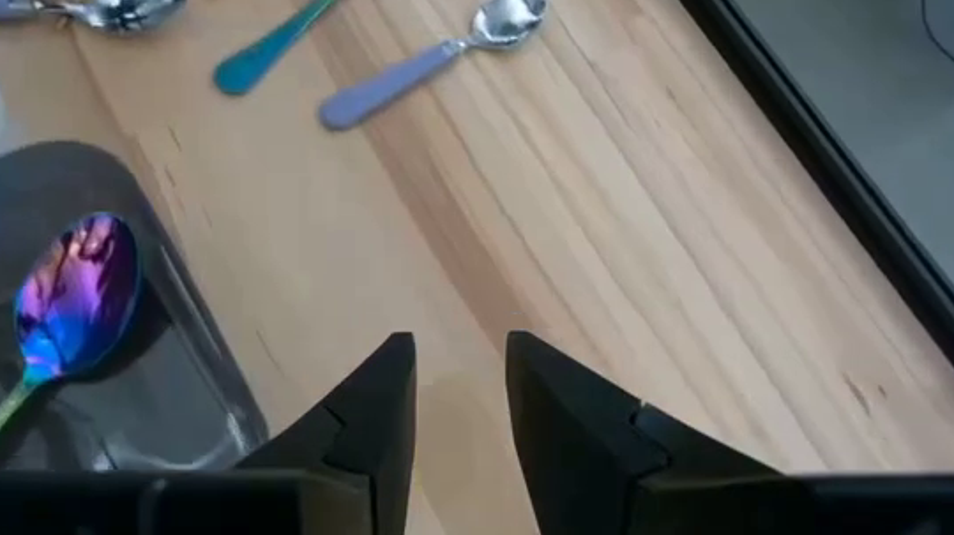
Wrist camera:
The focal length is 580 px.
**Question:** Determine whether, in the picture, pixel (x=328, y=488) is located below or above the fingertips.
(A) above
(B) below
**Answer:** B

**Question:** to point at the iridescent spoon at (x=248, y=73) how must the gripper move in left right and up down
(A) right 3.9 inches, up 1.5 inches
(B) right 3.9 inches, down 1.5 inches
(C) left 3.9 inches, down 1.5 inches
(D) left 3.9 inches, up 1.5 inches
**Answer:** D

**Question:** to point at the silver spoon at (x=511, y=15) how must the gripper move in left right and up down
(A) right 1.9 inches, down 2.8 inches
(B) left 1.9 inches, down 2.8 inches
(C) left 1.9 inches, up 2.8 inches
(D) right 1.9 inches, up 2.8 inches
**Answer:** D

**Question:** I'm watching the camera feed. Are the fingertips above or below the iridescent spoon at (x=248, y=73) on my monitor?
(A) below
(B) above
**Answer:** A

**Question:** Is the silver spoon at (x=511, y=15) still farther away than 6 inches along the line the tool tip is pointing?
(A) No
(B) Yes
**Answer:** B

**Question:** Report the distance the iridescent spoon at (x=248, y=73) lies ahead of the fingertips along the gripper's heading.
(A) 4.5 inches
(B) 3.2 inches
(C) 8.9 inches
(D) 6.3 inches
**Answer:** C

